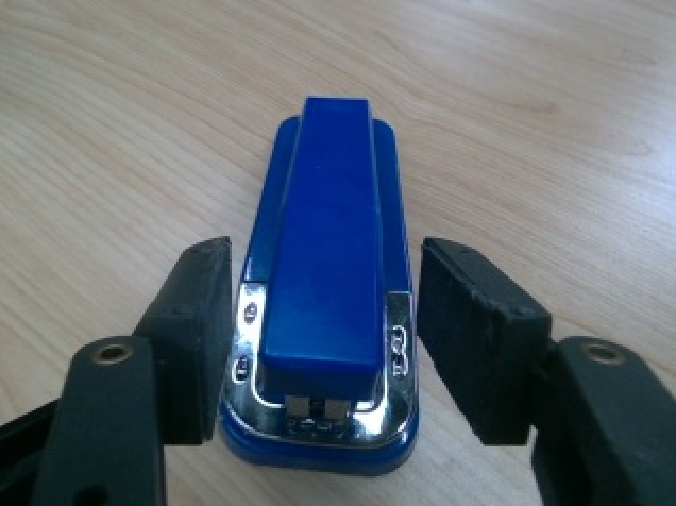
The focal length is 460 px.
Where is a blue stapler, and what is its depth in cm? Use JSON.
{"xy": [319, 413], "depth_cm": 11.8}
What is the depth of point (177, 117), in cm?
21.2
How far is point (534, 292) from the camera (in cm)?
15.6
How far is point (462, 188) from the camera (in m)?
0.183
